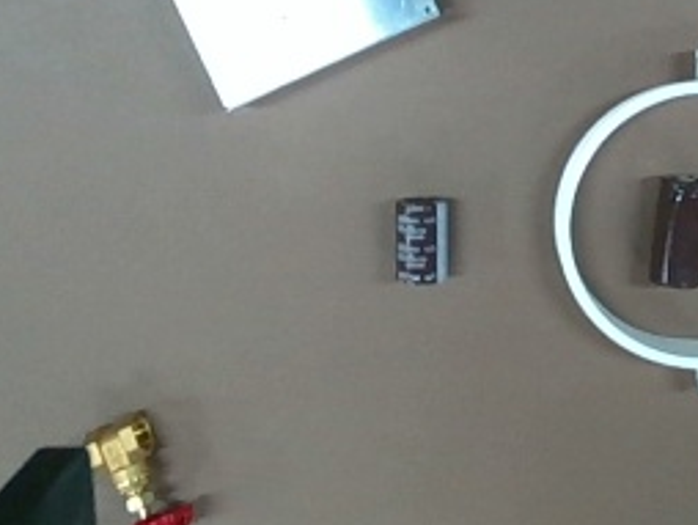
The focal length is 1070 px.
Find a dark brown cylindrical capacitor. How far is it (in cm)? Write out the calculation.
Location: (680, 207)
Endpoints: (673, 287), (687, 175)
Size in the image = √((687 − 673)² + (287 − 175)²) = 113 px
True size ≈ 6.4 cm
Depth = focal length × true size / size in the image = 1070 × 6.4 / 113 = 60.6 cm
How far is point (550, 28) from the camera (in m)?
0.619
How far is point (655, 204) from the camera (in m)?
0.627
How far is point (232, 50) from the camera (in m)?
0.583
